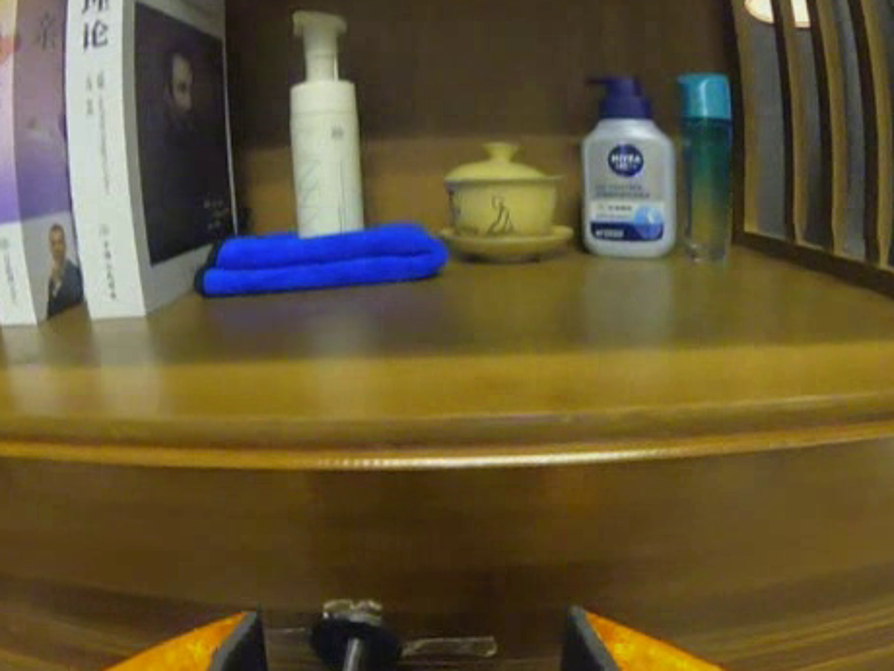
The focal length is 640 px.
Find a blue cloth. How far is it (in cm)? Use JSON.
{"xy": [389, 253], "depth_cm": 33.5}
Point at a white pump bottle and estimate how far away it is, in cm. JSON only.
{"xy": [321, 98], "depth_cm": 35.8}
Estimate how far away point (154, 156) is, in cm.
30.2
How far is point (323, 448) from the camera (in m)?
0.159
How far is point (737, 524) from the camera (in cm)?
15.3
